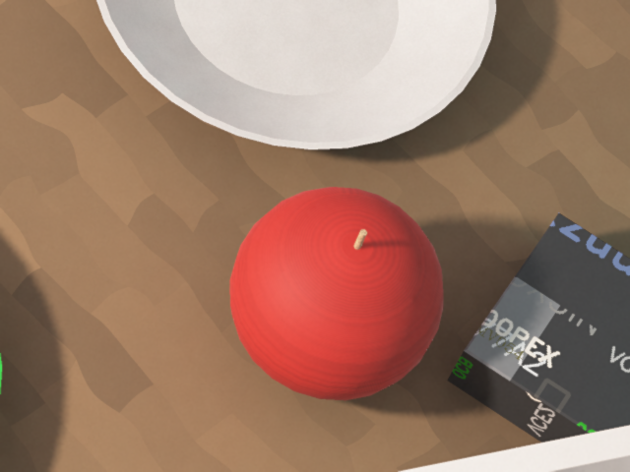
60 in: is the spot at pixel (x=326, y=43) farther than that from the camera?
No

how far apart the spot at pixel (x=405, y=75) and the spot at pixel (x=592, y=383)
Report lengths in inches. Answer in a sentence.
The Euclidean distance from the spot at pixel (x=405, y=75) to the spot at pixel (x=592, y=383) measures 6.0 in.

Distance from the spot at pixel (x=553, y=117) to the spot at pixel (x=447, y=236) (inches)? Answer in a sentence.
The actual distance between the spot at pixel (x=447, y=236) and the spot at pixel (x=553, y=117) is close to 3.0 in.

